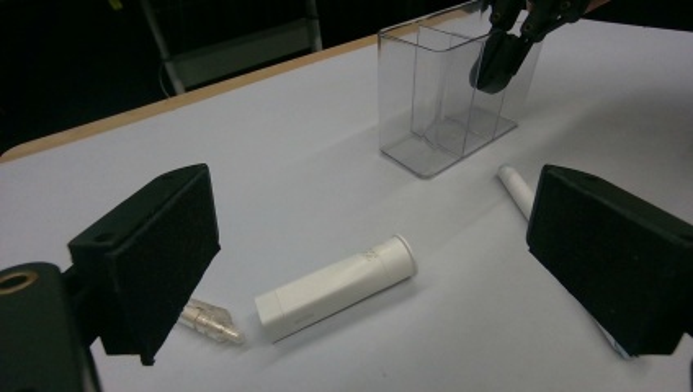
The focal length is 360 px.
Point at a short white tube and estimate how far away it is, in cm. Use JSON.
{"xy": [316, 296], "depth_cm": 18.6}
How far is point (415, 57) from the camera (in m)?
0.230
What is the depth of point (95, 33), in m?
1.466
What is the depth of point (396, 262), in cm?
19.6
